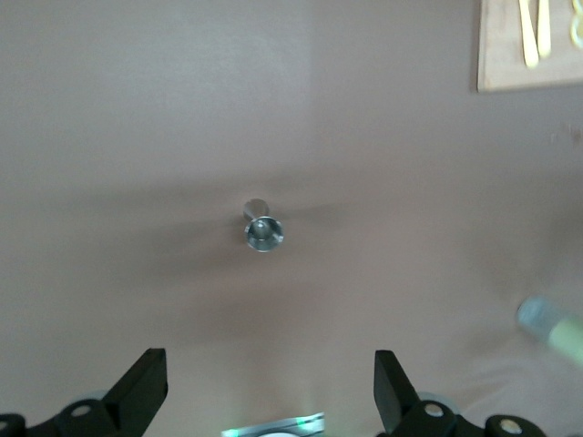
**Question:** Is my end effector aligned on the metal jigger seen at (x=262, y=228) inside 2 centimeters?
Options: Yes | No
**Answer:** No

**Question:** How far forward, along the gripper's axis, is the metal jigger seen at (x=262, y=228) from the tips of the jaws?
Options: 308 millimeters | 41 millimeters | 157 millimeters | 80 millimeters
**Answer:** 308 millimeters

